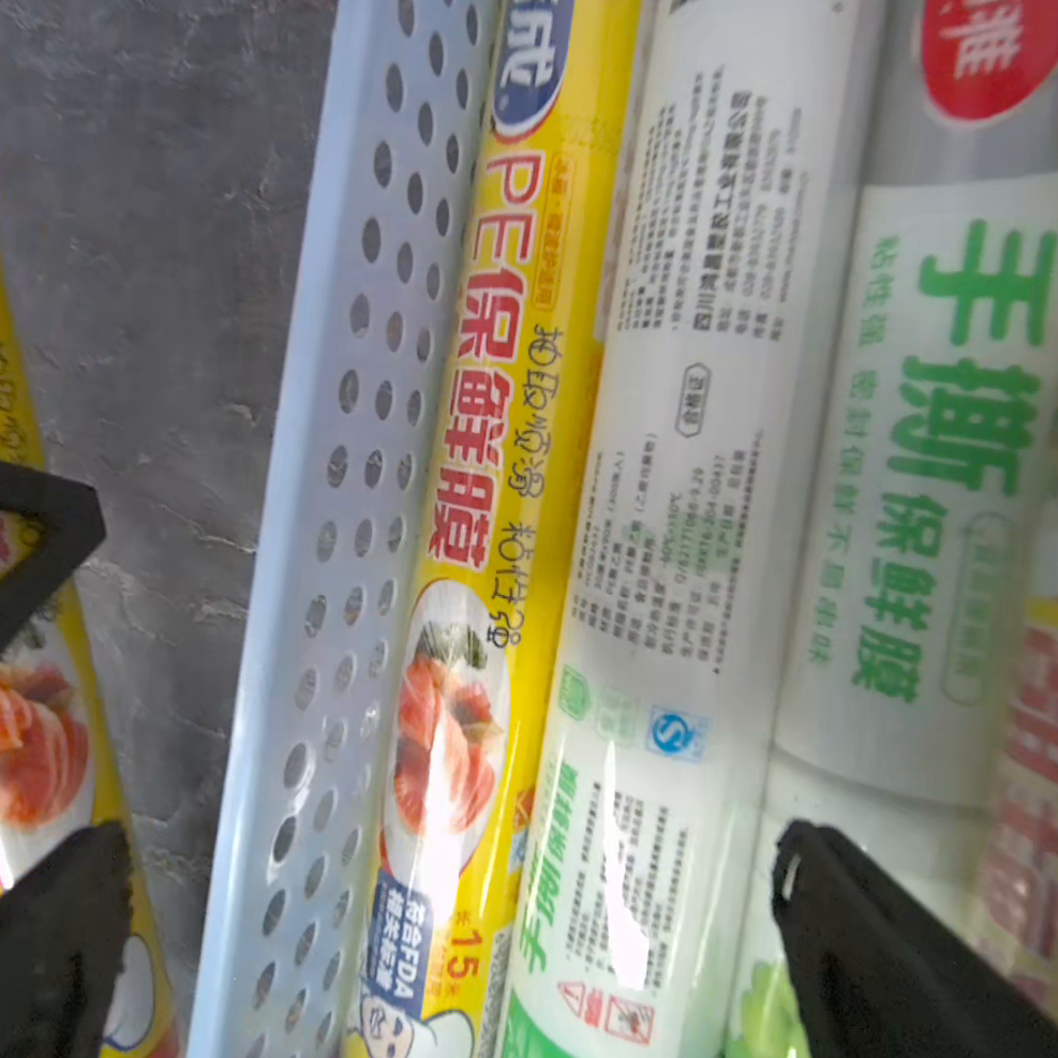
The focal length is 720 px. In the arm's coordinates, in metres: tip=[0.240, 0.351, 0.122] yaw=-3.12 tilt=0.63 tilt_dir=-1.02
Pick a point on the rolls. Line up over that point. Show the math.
Rolls: pixel (683, 508)
Where the gripper would land: (568, 751)
Error right in the image: about 0.024 m
Error up in the image: about 0.047 m
Image right, in the arm's axes = (cos(yaw), sin(yaw)) = (cos(-3.12), sin(-3.12)) = (-1.000, -0.022)
Image up, in the arm's axes = (-sin(yaw), cos(yaw)) = (0.022, -1.000)
Move = error right * image right + error up * image up = 0.024 * (-1.000, -0.022) + 0.047 * (0.022, -1.000) = (-0.023, -0.048) m
Goal = tip + move = (0.240, 0.351) + (-0.023, -0.048) = (0.217, 0.303) m
Distance to move = sqrt((-0.023)^2 + (-0.048)^2) = 0.053 m
Already lined up (within 0.02 m)? 0.053 >= 0.02, so no
